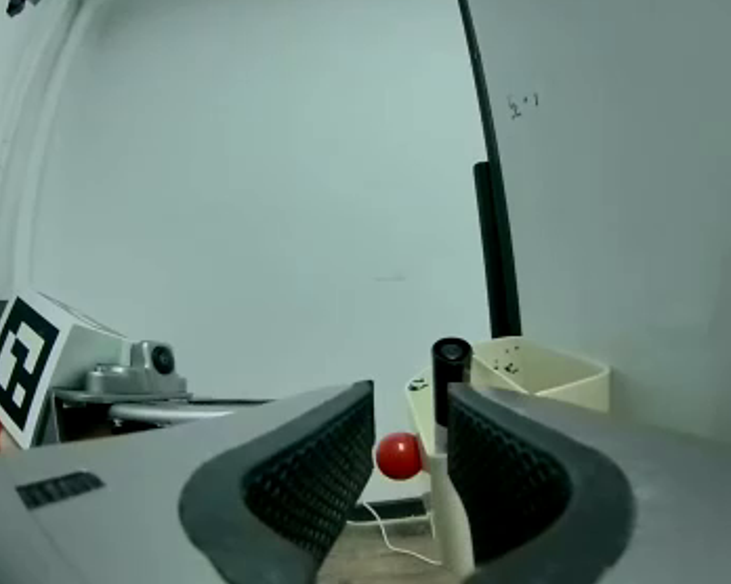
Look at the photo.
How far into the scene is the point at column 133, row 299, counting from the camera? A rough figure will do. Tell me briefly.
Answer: The camera is 140 cm from the point at column 133, row 299.
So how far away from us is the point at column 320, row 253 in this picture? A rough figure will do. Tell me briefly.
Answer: 137 cm.
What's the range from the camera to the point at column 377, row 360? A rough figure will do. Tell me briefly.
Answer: 140 cm, roughly.
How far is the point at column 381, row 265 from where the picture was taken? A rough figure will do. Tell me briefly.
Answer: Looks like 138 cm.
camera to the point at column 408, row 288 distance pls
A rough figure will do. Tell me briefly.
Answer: Looks like 138 cm.
